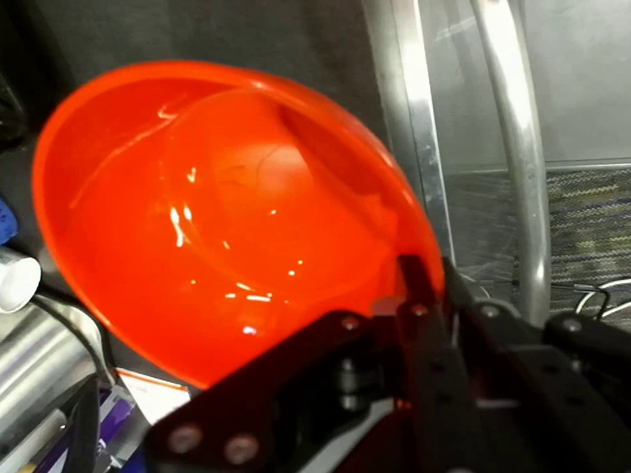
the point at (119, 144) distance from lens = 0.172 metres
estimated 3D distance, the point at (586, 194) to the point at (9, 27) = 1.200 metres
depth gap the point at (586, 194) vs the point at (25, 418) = 0.658 metres
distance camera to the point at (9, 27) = 0.279 metres
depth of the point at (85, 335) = 0.521 metres
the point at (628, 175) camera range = 1.075 metres
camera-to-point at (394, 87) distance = 0.231 metres
